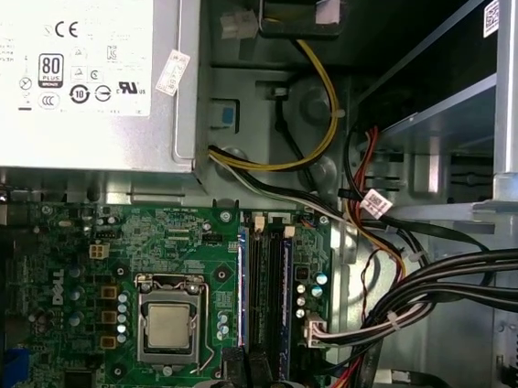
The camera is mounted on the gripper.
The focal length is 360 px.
1. Moving sideways, through which edge could the silver square processor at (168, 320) leave the frame only after the longer trip: left or right? Format: JSON
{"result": "right"}
2. Which direction, right or left, would you tug the CPU socket to get it nearer the middle of the image? Format: JSON
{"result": "right"}
3. If the image were rotated 180 degrees, which side would the silver square processor be on, left or right? Format: JSON
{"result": "right"}
4. A puck slides from the CPU socket horizontally toward the right border of the image. Will it go over the image's central vertical line? Format: JSON
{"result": "yes"}
